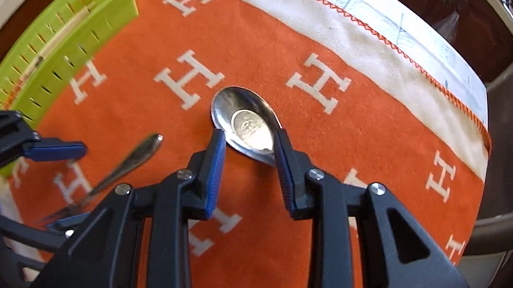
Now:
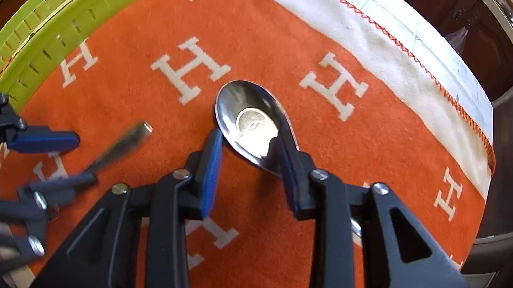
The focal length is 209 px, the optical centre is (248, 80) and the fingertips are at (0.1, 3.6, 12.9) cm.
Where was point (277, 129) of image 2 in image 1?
[267, 126]
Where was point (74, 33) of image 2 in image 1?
[81, 54]
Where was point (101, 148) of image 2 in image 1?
[117, 156]
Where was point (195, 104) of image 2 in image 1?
[196, 109]
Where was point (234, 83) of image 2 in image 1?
[226, 89]
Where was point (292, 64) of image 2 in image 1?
[279, 67]
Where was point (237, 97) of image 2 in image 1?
[229, 101]
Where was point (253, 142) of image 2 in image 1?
[247, 138]
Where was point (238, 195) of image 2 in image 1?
[239, 184]
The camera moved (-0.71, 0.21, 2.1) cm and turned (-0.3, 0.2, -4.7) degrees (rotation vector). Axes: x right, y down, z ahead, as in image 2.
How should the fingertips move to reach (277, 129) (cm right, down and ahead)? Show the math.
In image 1: (267, 126)
Lens distortion: small
With the camera's turn undone = (267, 126) rotated by (0.3, -0.2, 4.7) degrees = (262, 126)
Parallax in x = 262 - 277 = -15 px
Pixels from centre = 262 - 248 = 14 px
Depth = (focal length * move right - pixels from centre * move ahead) / parallax = (209 * (-0.71) - 14 * 2.1) / (-15) = (-148.39 - 29.4) / (-15) = -177.79 / (-15) = 11.9 cm
Right of the camera = (x - centre x) * depth / focal length = (277 - 248) * 11.9 / 209 = 1.7 cm
Down from the camera = (y - centre y) * depth / focal length = (129 - 80) * 11.9 / 209 = 2.8 cm
From the fingertips = (right, down, depth) - fingertips = (1.7, 2.8, 11.9) - (0.1, 3.6, 12.9) = (1.6, -0.8, -1.0) cm
Between the fingers? maybe
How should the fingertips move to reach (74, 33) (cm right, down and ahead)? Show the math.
In image 1: (81, 54)
Lens distortion: too large to triangulate
Depth by eye ≈ 14.3 cm
Right of the camera ≈ -16.6 cm
Down from the camera ≈ -4.5 cm
From the fingertips = (right, down, depth) - fingertips = (-16.6, -4.5, 14.3) - (0.1, 3.6, 12.9) = (-16.7, -8.1, 1.4) cm
Between the fingers? no
